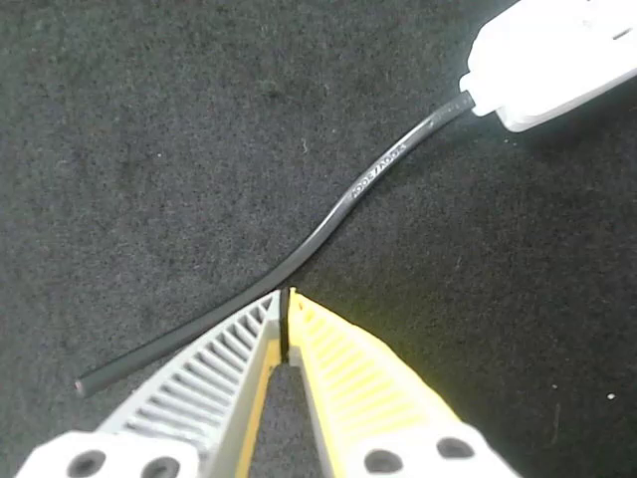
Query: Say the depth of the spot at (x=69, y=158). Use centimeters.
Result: The depth is 14.6 cm.
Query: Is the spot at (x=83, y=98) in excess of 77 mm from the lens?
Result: Yes.
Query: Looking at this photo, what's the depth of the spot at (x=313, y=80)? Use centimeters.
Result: Close to 14.0 cm.
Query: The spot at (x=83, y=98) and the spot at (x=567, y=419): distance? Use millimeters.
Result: About 174 mm apart.
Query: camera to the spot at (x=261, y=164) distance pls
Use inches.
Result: I'd say 5.5 in.
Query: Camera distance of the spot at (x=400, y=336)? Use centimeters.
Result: I'd estimate 13.1 cm.
